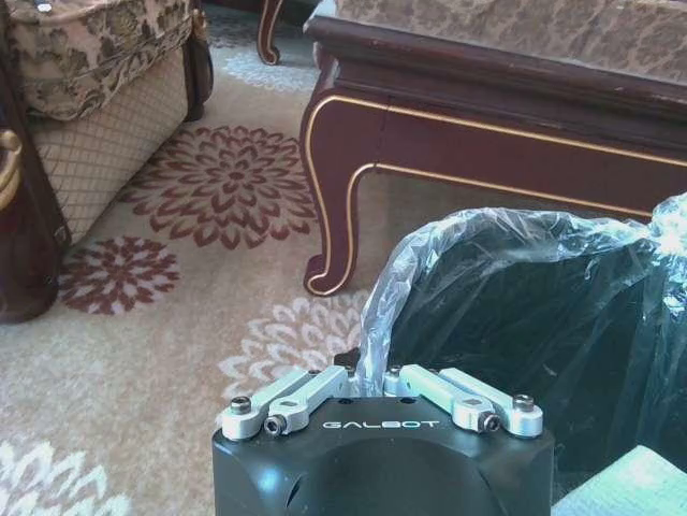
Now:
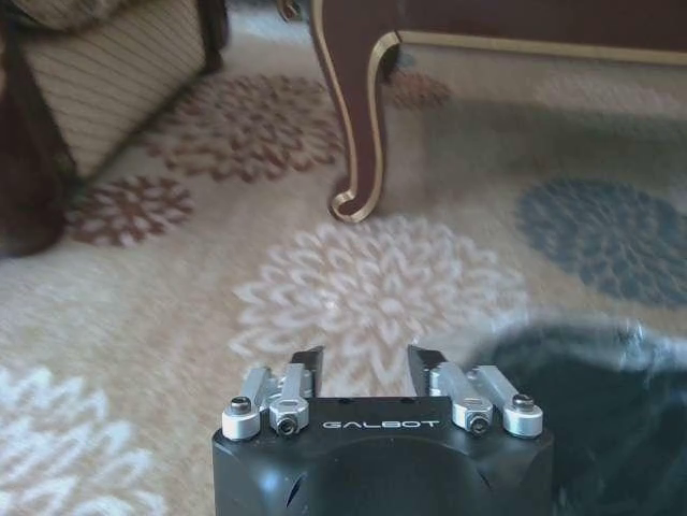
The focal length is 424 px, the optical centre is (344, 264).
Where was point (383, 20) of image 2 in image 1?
[363, 153]
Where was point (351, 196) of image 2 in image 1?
[324, 274]
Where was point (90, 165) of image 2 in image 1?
[82, 230]
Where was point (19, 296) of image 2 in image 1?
[16, 366]
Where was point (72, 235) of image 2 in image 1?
[63, 301]
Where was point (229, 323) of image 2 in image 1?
[214, 397]
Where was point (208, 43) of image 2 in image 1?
[192, 95]
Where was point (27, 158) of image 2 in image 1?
[32, 240]
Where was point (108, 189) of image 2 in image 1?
[97, 251]
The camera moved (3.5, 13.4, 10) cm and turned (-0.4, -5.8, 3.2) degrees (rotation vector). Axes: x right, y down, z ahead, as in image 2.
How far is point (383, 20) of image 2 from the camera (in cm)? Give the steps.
Match in image 1: (363, 153)
Lens distortion: small
Without the rotation = (363, 153) rotated by (0.4, 5.8, -3.2) degrees = (400, 147)
Parallax in y = 147 - 20 = 127 px
Pixels from centre = 147 - 264 = -117 px
Depth = (focal length * move down - pixels from centre * move ahead) / parallax = (424 * 13.4 - (-117) * 10) / 127 = (5681.6 - (-1170)) / 127 = 6851.6 / 127 = 53.9 cm
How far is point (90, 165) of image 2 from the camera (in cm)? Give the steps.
Match in image 1: (82, 230)
Lens distortion: small
Without the rotation = (82, 230) rotated by (0.4, 5.8, -3.2) degrees = (136, 242)
Parallax in y = 242 - 165 = 77 px
Pixels from centre = 242 - 264 = -22 px
Depth = (focal length * move down - pixels from centre * move ahead) / parallax = (424 * 13.4 - (-22) * 10) / 77 = (5681.6 - (-220)) / 77 = 5901.6 / 77 = 76.6 cm
